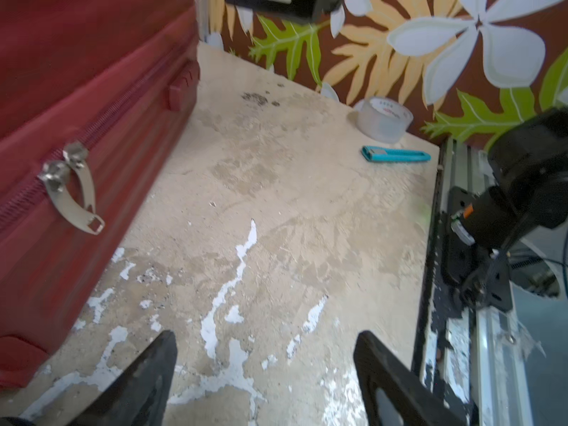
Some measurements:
Input: which is deeper pixel (501, 52) or pixel (404, 198)
Output: Pixel (501, 52)
Input: Where in the image can you see a teal cutter? Write "not visible" for anything that's not in the picture.
Output: (395, 154)
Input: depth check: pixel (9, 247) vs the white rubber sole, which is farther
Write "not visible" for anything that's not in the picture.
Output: not visible
